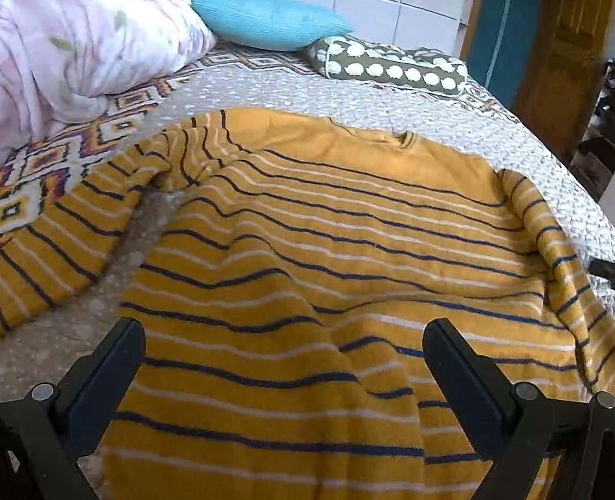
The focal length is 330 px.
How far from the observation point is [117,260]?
251mm

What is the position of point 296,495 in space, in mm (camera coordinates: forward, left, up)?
(140, 3, -131)

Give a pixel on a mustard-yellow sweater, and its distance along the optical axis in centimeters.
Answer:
(314,273), 26.5 centimeters

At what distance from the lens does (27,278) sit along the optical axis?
205 mm

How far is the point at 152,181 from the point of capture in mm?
325

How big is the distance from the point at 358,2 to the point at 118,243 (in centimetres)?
215.9

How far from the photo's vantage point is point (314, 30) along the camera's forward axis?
2.290 feet

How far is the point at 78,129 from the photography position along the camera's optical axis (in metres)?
0.421

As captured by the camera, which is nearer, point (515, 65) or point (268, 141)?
point (268, 141)

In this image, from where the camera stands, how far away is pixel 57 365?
16.6cm

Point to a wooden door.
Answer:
(561, 43)

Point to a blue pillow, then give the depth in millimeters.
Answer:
[266, 21], 670 millimeters

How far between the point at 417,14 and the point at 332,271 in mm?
2220

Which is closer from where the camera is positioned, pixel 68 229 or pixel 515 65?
pixel 68 229

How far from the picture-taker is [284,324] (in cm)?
21.1

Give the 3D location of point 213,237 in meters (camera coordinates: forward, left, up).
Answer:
(0.270, 0.079, 0.010)

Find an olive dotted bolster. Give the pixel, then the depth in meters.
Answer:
[389, 67], 0.716 meters

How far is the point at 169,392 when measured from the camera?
0.551 ft

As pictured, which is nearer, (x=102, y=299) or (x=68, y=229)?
(x=102, y=299)

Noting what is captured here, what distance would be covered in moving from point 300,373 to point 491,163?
0.517 m

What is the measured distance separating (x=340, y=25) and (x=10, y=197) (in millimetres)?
802
